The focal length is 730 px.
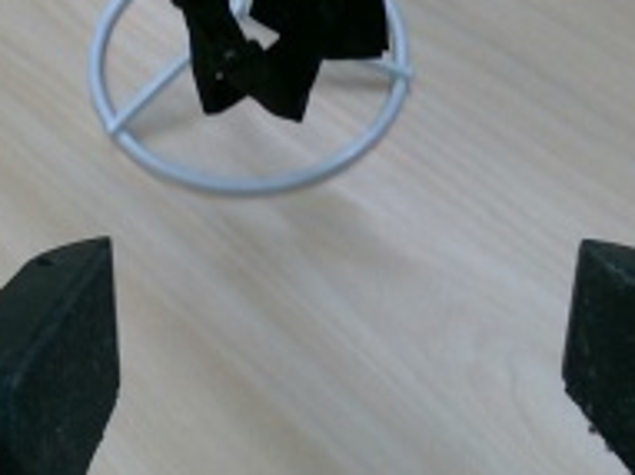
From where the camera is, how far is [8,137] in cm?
29.4

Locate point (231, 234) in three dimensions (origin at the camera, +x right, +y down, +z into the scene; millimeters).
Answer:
(-33, -1, 277)

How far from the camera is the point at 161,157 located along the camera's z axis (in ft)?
0.958

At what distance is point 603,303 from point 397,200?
0.191 meters

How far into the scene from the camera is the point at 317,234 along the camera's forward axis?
0.912 feet

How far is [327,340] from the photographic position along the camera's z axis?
0.851 feet

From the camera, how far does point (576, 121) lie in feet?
0.997

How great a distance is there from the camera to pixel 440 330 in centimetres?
26.2

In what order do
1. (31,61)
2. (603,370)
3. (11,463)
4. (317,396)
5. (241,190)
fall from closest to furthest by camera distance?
1. (11,463)
2. (603,370)
3. (317,396)
4. (241,190)
5. (31,61)

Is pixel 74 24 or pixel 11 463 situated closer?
pixel 11 463

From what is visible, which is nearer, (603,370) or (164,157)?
(603,370)

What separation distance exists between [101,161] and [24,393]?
0.233m

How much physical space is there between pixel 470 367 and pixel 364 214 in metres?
0.070

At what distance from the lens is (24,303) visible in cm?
8.1

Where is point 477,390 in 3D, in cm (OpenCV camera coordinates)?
(5.5, 5.3, 25.3)

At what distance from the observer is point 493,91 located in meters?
0.310

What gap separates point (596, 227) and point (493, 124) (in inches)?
2.30

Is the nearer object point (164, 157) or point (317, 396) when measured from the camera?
point (317, 396)

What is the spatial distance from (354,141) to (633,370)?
213mm

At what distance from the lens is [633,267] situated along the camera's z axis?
0.093 metres

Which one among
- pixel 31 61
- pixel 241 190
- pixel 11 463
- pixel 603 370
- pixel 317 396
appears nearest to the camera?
pixel 11 463

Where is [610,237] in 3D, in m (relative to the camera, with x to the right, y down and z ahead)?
(0.111, 0.000, 0.281)

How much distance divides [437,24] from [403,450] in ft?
0.611
